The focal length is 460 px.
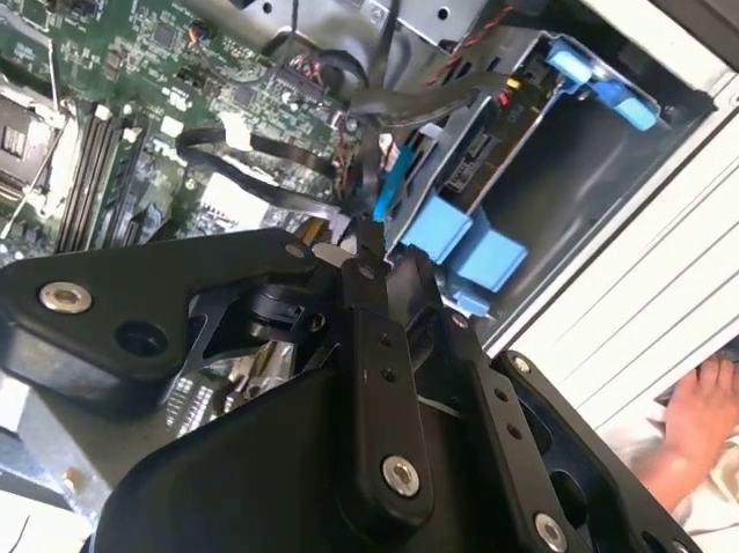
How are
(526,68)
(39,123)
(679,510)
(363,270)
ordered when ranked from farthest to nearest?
(679,510), (39,123), (526,68), (363,270)

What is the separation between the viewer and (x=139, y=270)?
0.260ft

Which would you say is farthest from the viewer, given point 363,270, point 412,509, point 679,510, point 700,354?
point 679,510

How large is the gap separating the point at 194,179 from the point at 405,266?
0.24m

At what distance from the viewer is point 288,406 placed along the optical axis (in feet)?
0.25

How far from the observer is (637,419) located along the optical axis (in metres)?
0.67

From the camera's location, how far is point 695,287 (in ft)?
1.30

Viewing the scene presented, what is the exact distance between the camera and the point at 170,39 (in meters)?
0.29

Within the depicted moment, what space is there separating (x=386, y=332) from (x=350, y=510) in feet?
0.13

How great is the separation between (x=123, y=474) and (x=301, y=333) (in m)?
0.05

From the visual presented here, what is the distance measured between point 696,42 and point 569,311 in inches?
11.56

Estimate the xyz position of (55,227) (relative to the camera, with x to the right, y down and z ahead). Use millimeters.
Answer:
(-246, -38, 354)

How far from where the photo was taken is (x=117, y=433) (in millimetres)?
65

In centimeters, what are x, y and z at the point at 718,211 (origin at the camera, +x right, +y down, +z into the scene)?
(27.8, -5.2, 36.1)

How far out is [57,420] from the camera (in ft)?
0.20

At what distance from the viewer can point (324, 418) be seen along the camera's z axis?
0.254 feet

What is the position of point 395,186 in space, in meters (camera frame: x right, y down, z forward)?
(0.014, -0.048, 0.244)

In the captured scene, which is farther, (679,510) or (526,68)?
(679,510)

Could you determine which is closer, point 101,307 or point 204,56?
point 101,307

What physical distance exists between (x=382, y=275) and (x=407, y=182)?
0.14m

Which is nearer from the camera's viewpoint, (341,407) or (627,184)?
(341,407)

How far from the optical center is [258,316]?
104 mm

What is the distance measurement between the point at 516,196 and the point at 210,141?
0.17 metres
